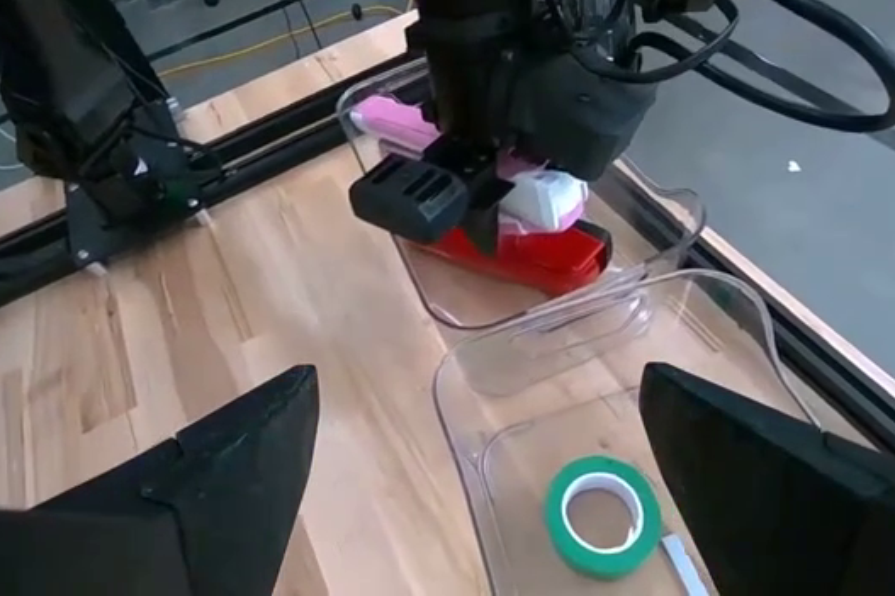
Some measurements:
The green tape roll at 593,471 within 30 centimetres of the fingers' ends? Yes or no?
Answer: Yes
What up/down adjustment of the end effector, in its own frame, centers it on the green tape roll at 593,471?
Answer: 14.8 centimetres down
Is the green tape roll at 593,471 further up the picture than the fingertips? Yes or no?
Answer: No
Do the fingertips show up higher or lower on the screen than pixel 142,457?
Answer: Higher
